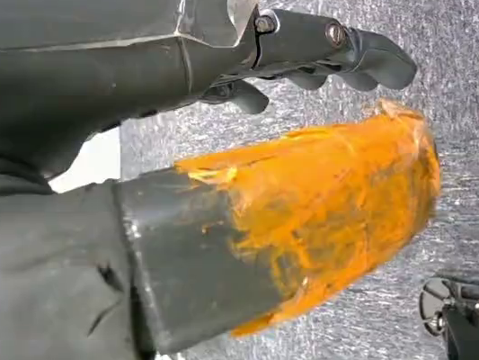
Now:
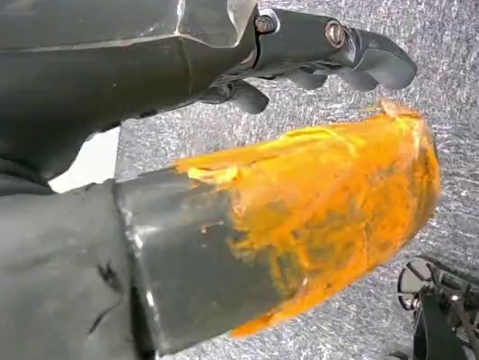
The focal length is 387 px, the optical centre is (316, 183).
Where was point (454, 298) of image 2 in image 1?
[477, 306]
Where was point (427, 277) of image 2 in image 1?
[446, 295]
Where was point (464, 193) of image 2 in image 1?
[457, 201]
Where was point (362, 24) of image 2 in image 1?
hidden
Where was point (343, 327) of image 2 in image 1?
out of view
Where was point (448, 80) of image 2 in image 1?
[413, 103]
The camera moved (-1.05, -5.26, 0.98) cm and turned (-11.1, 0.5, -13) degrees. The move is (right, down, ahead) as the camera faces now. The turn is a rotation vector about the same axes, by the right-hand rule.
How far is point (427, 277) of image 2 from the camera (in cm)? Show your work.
Same point in image 1: (446, 295)
Lens distortion: small
Corrected for the turn = (446, 295) rotated by (11.1, -0.5, 13) degrees = (418, 242)
Shift in y = 242 - 277 = -35 px
Pixels from centre = 242 - 183 = 59 px
Depth = (focal length * move down - pixels from centre * move ahead) / shift = (387 * (-5.26) - 59 * 0.98) / (-35) = (-2035.62 - 57.82) / (-35) = -2093.44 / (-35) = 59.8 cm
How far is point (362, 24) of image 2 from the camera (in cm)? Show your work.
Same point in image 1: hidden, so can't triangulate
Estimated depth: about 68.2 cm
